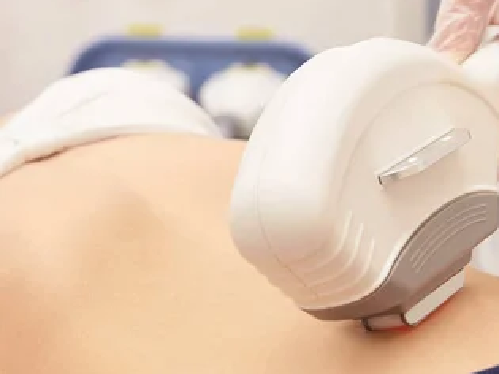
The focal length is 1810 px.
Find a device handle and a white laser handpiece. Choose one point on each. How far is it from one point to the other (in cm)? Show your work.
Device handle: at (490, 72), depth ≈ 82.8 cm
White laser handpiece: at (373, 179), depth ≈ 72.6 cm
Difference in the image plane ≈ 6.9 cm
Depth difference = 82.8 − 72.6 = 10.2 cm
Total distance = √(difference in the image plane² + depth difference²) = √(6.9² + 10.2²) = 12.3 cm
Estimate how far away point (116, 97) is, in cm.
99.6
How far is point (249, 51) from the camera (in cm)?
157.1
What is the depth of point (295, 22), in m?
1.621
